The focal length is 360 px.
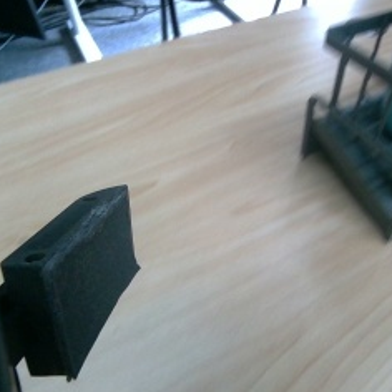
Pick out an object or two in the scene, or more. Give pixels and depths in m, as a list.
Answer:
- rack (382, 178): 0.225 m

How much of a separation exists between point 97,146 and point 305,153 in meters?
0.17

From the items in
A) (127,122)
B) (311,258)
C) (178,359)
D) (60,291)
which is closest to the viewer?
(60,291)

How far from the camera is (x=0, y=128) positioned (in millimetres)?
331

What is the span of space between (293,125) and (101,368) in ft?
0.75

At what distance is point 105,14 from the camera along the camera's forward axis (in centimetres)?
186.0

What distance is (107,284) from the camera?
0.09 m

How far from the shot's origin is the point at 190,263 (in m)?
0.23

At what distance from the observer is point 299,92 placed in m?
0.33

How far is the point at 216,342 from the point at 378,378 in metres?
0.09

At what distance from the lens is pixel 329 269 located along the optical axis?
0.21 metres

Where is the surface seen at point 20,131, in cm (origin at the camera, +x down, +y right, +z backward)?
(-5.4, -14.5, -32.5)

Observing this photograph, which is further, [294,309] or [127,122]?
[127,122]

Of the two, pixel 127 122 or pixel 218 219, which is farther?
pixel 127 122

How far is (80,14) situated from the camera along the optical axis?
6.143 ft

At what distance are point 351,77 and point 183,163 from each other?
0.20 m

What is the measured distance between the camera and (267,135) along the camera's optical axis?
0.30m

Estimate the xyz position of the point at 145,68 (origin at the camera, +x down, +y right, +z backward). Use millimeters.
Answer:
(-130, -50, -378)
